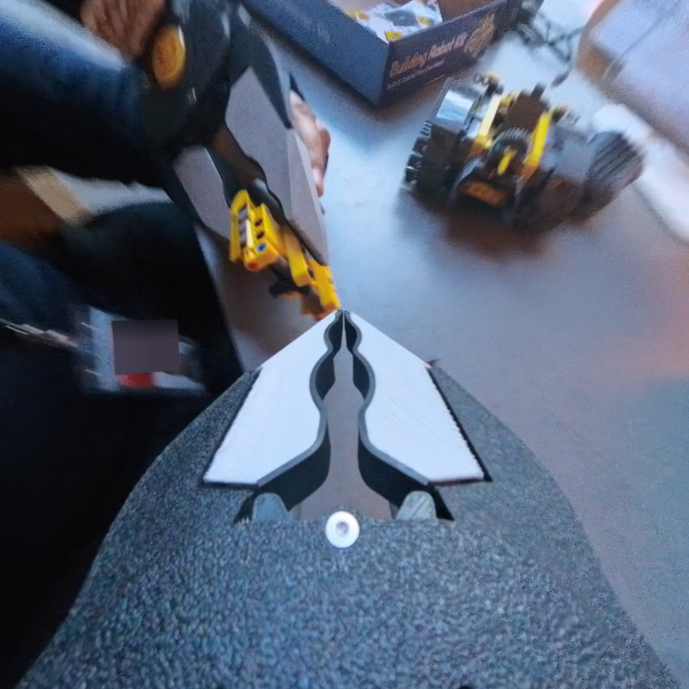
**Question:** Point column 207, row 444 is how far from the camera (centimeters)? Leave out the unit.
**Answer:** 7.1

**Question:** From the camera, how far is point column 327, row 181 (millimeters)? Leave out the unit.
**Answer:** 287

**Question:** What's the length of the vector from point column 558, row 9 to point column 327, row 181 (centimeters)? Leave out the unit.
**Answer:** 60.8

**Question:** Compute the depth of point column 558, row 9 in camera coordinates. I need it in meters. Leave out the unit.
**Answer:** 0.500

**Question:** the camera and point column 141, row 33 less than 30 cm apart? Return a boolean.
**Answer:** True

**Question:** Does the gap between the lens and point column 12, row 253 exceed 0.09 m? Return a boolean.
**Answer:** True

